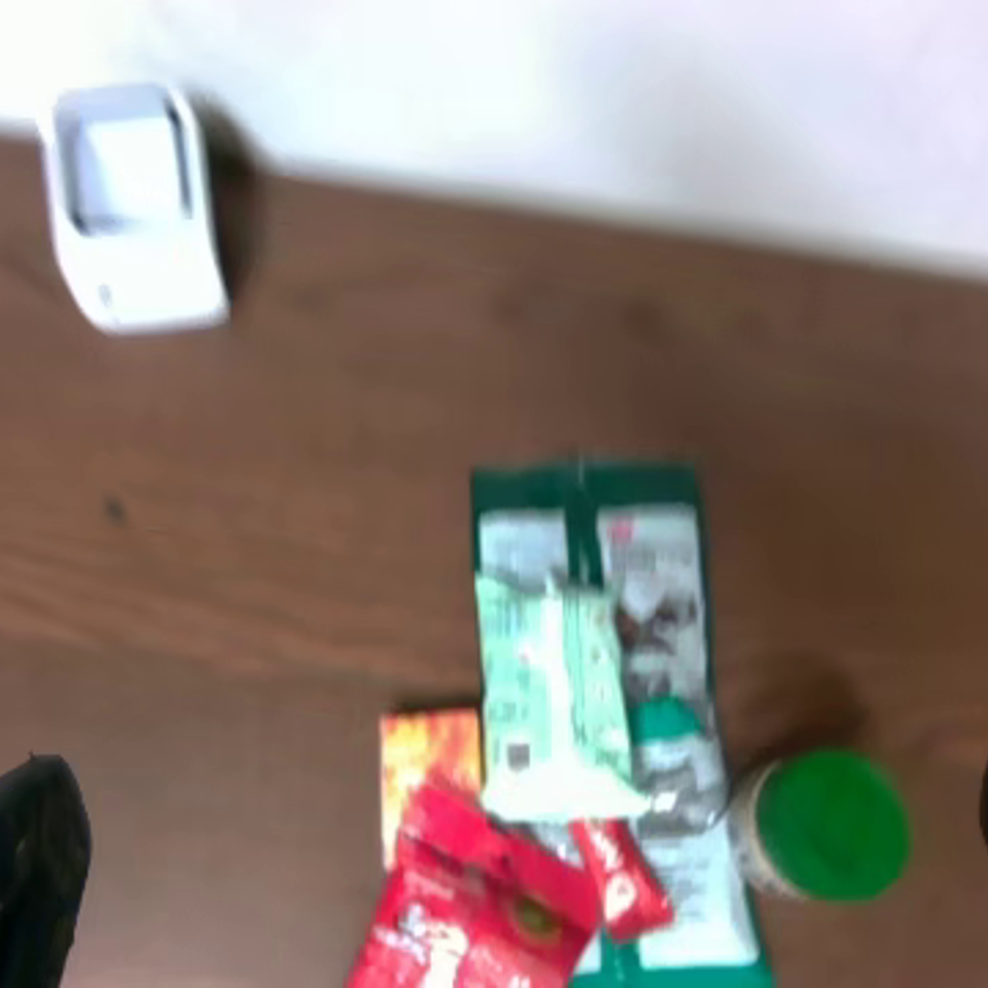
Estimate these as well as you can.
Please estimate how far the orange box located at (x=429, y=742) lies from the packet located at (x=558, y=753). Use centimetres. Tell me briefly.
roughly 6.7 cm
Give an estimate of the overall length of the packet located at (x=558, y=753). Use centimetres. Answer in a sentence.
I'd put the packet located at (x=558, y=753) at 11.9 cm.
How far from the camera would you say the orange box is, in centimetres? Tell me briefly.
About 46.1 cm.
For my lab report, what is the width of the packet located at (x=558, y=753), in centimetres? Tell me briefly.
Just about 7.3 cm.
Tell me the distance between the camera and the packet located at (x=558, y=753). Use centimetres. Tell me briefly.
Somewhere near 44.7 cm.
